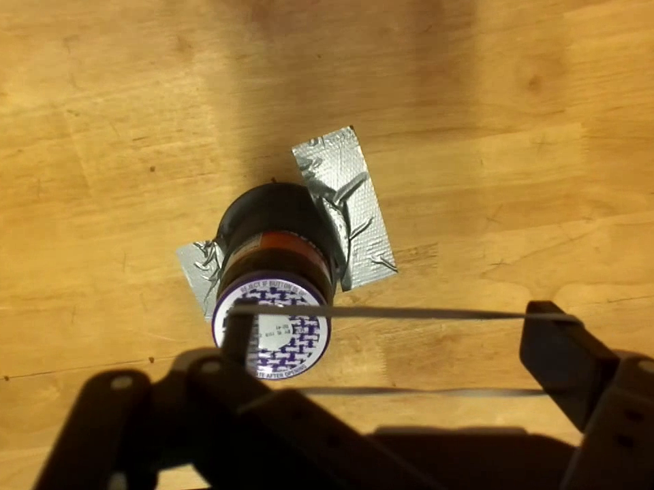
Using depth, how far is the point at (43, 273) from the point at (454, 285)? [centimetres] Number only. 33.8
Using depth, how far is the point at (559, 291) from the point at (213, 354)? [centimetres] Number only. 37.6
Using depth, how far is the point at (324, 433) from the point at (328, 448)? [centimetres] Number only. 0.4
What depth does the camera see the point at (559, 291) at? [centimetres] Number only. 42.3
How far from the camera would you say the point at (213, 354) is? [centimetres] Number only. 11.7
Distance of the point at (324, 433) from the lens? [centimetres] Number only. 8.6
